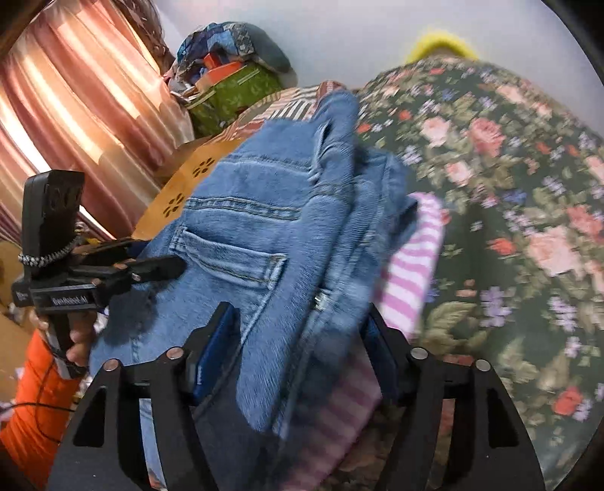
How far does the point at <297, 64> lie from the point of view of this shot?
1.093 metres
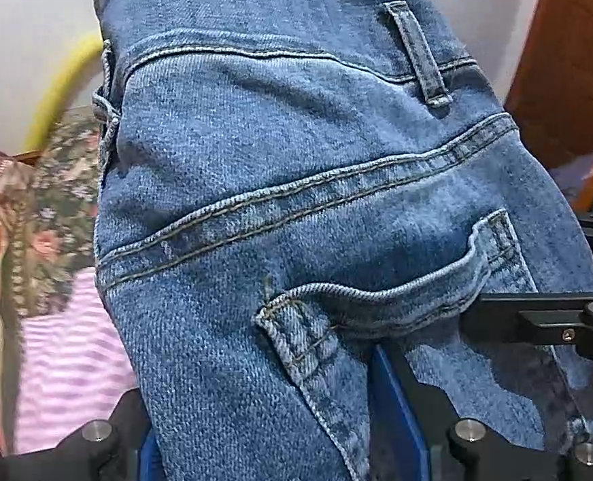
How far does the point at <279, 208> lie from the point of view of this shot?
0.092 metres
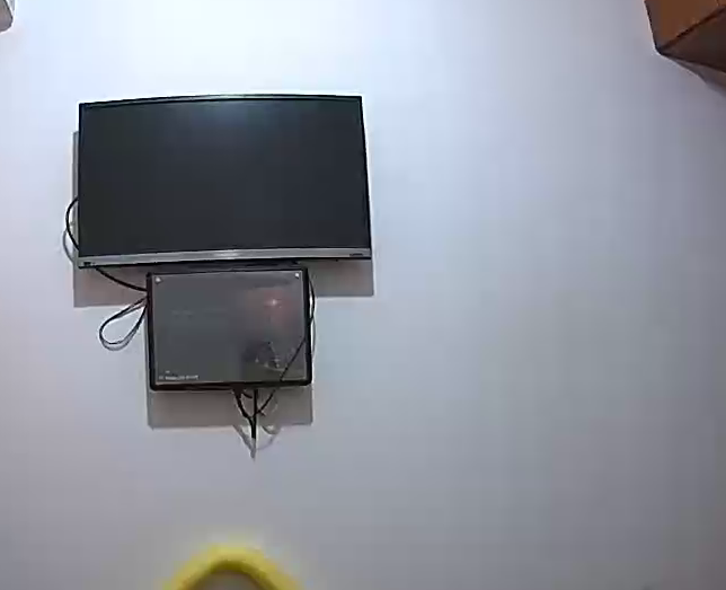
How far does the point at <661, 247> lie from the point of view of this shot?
2.061 metres
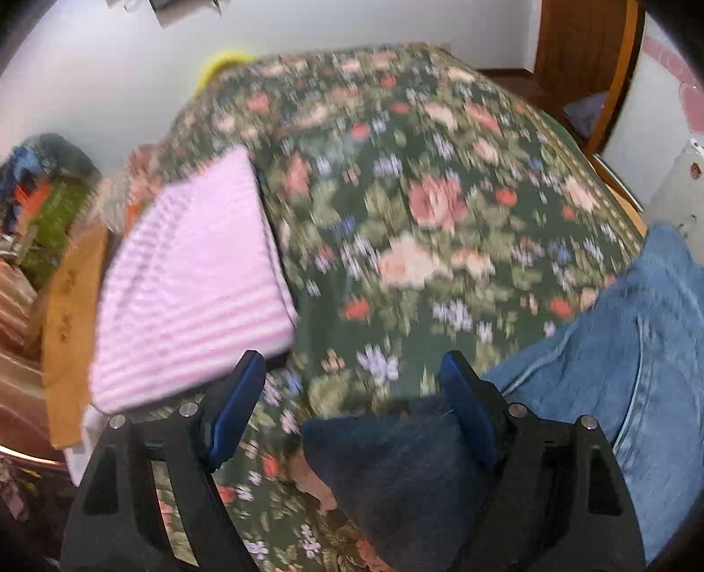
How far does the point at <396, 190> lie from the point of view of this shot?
0.239 metres
